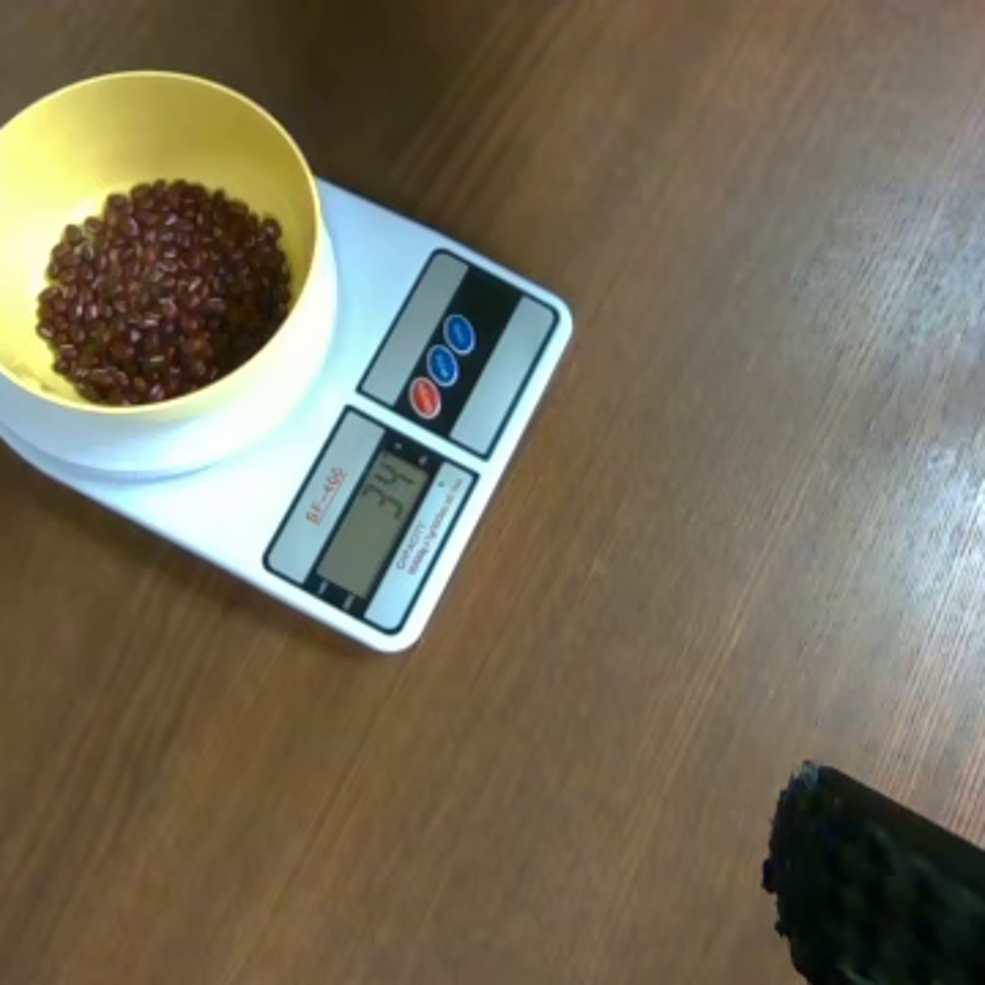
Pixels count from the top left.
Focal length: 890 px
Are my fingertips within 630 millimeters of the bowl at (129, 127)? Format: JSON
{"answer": true}

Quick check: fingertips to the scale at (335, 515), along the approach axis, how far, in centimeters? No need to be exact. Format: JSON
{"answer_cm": 22}

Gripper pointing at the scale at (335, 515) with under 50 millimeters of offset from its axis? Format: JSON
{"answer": false}

